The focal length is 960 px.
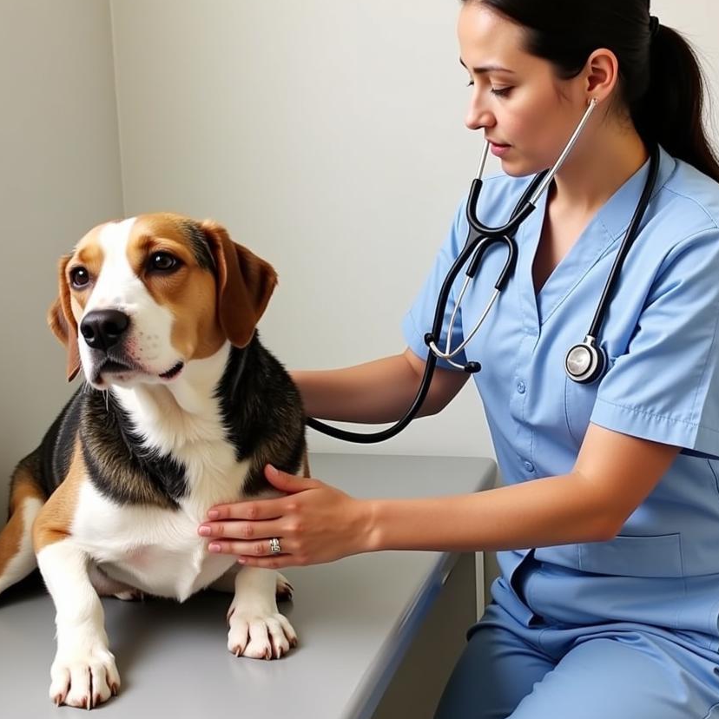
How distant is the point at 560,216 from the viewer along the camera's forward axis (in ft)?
4.18

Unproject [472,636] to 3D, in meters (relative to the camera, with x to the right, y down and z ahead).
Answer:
(0.16, 0.39, 1.37)

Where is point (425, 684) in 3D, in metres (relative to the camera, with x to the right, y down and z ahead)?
(0.12, 0.58, 1.73)

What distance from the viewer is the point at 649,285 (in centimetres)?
109

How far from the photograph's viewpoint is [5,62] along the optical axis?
150 cm

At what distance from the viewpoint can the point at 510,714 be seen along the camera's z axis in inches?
48.5

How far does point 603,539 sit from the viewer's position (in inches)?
42.9

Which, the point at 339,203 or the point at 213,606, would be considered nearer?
the point at 213,606

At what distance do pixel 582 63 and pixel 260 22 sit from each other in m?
0.85

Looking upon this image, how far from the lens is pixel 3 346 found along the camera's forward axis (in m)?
1.50

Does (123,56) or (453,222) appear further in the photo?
(123,56)

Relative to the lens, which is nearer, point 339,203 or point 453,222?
point 453,222

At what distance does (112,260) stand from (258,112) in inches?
32.9

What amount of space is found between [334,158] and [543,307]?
27.6 inches

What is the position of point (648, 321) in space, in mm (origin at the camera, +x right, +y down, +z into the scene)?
(324, -42, 1070)

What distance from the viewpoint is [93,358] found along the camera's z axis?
0.98 m

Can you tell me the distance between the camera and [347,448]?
74.9 inches

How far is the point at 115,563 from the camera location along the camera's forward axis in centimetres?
111

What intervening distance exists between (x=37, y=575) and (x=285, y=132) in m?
0.92

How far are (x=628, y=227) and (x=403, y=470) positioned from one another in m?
0.71

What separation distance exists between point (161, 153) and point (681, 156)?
3.33 ft

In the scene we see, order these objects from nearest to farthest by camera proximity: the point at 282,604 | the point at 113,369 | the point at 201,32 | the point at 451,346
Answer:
the point at 113,369 < the point at 282,604 < the point at 451,346 < the point at 201,32

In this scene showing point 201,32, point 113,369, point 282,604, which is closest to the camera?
point 113,369
